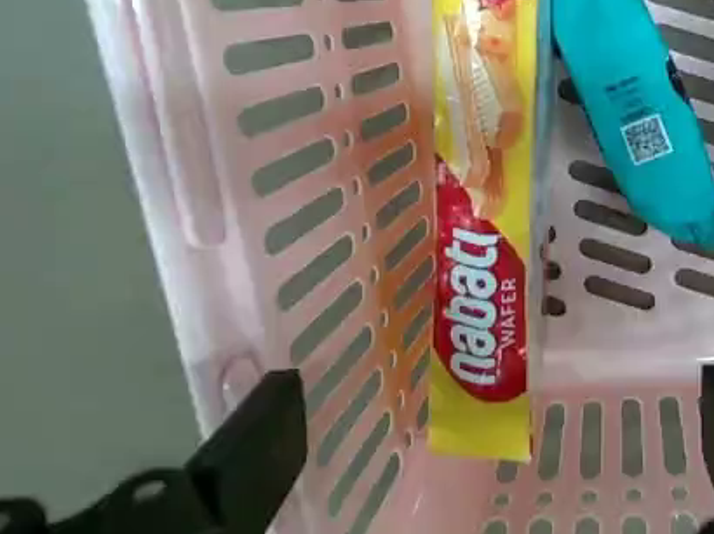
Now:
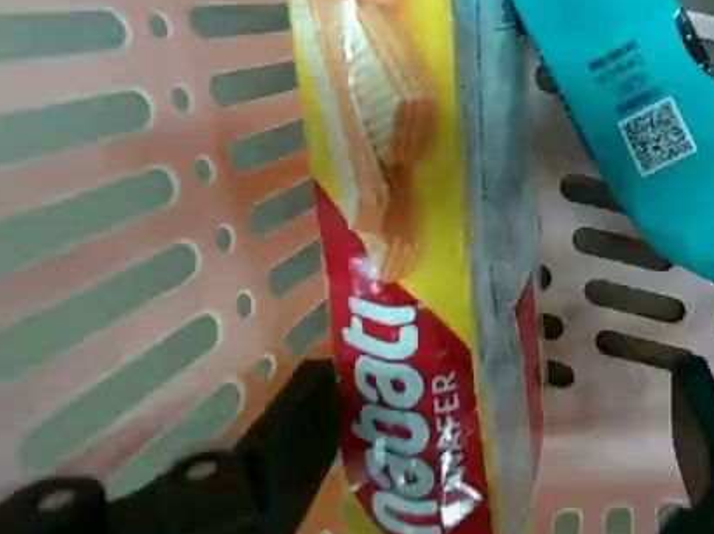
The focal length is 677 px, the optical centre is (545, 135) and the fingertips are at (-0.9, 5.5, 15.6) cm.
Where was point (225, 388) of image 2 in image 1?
[355, 284]
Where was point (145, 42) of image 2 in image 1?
[322, 54]
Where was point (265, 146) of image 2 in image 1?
[377, 124]
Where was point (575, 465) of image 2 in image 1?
[563, 371]
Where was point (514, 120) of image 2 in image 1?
[547, 121]
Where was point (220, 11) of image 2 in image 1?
[356, 29]
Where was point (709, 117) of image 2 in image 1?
[682, 129]
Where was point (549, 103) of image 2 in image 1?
[571, 110]
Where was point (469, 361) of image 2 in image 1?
[523, 273]
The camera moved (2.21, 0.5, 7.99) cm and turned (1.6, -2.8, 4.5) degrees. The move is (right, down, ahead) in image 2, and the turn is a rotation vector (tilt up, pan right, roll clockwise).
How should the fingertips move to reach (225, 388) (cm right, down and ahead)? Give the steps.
Match in image 1: (355, 284)
Lens distortion: small
Without the rotation = (355, 284) rotated by (-1.6, 2.8, -4.5) degrees = (402, 315)
Shift in x = 402 - 225 = 177 px
Pixels from centre = 402 - 545 = -143 px
Depth = (focal length * move right - pixels from centre * move ahead) / shift = (677 * 2.21 - (-143) * 7.99) / 177 = (1496.17 - (-1142.57)) / 177 = 2638.74 / 177 = 14.9 cm
Right of the camera = (x - centre x) * depth / focal length = (225 - 545) * 14.9 / 677 = -7.0 cm
Down from the camera = (y - centre y) * depth / focal length = (388 - 135) * 14.9 / 677 = 5.6 cm
From the fingertips = (right, down, depth) - fingertips = (-7.0, 5.6, 14.9) - (-0.9, 5.5, 15.6) = (-6.1, 0.1, -0.7) cm
Would the fingertips close on that exact spot? no
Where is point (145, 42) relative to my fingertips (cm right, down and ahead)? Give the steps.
Match in image 1: (322, 54)
Lens distortion: small
Without the rotation = (322, 54) rotated by (-1.6, 2.8, -4.5) degrees = (354, 90)
Shift in x = 354 - 145 = 209 px
Pixels from centre = 354 - 545 = -191 px
Depth = (focal length * move right - pixels from centre * move ahead) / shift = (677 * 2.21 - (-191) * 7.99) / 209 = (1496.17 - (-1526.09)) / 209 = 3022.26 / 209 = 14.5 cm
Right of the camera = (x - centre x) * depth / focal length = (145 - 545) * 14.5 / 677 = -8.6 cm
Down from the camera = (y - centre y) * depth / focal length = (42 - 135) * 14.5 / 677 = -2.0 cm
From the fingertips = (right, down, depth) - fingertips = (-8.6, -2.0, 14.5) - (-0.9, 5.5, 15.6) = (-7.7, -7.5, -1.1) cm
Would the fingertips close on that exact spot? no
